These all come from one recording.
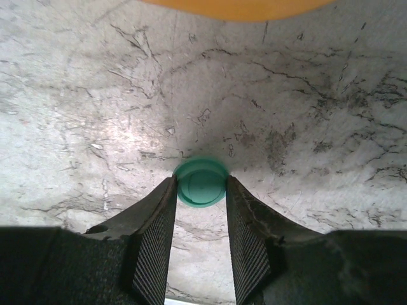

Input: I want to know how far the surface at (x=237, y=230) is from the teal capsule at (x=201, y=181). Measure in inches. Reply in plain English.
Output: Straight-line distance, the surface at (x=237, y=230) to the teal capsule at (x=201, y=181): 2.1in.
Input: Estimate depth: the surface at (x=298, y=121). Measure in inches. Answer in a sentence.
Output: From the viewpoint of this photo, the surface at (x=298, y=121) is 5.7in away.
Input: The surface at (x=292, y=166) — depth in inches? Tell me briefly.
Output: The camera is separated from the surface at (x=292, y=166) by 6.2in.
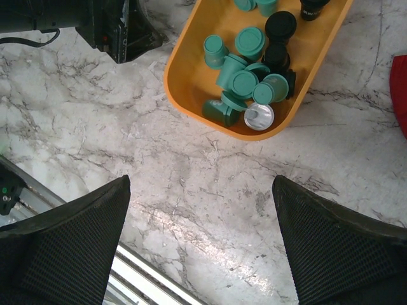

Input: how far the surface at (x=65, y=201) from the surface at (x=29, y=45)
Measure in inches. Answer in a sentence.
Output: From the surface at (x=65, y=201) to the surface at (x=29, y=45) it is 11.6in.
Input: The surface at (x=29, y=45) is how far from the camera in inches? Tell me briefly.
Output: The depth of the surface at (x=29, y=45) is 17.9in.
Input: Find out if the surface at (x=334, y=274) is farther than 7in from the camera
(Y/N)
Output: N
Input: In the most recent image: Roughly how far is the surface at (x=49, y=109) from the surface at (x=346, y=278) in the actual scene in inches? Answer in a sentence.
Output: A straight line from the surface at (x=49, y=109) to the surface at (x=346, y=278) would be 19.5in long.
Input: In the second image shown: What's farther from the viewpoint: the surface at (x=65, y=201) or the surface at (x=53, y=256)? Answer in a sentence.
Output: Between the surface at (x=53, y=256) and the surface at (x=65, y=201), the one that lies farther from the camera is the surface at (x=65, y=201).
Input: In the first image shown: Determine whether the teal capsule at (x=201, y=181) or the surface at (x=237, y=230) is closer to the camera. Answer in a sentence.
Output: Of the teal capsule at (x=201, y=181) and the surface at (x=237, y=230), the camera is closer to the surface at (x=237, y=230).
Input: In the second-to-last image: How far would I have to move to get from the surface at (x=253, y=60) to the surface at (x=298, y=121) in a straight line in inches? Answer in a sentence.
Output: The Euclidean distance from the surface at (x=253, y=60) to the surface at (x=298, y=121) measures 1.7in.
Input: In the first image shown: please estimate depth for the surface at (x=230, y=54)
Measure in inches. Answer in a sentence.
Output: The camera sees the surface at (x=230, y=54) at a depth of 5.1in.
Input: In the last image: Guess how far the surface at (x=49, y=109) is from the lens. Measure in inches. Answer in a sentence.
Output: The surface at (x=49, y=109) has a depth from the camera of 17.2in.
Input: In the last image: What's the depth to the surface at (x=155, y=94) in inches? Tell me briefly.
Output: From the lens, the surface at (x=155, y=94) is about 15.0in away.
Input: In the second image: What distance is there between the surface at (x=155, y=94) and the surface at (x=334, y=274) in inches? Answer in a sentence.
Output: A straight line from the surface at (x=155, y=94) to the surface at (x=334, y=274) would be 13.7in long.
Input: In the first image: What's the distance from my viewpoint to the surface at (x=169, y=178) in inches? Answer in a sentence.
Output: From where the picture was taken, the surface at (x=169, y=178) is about 5.5in away.
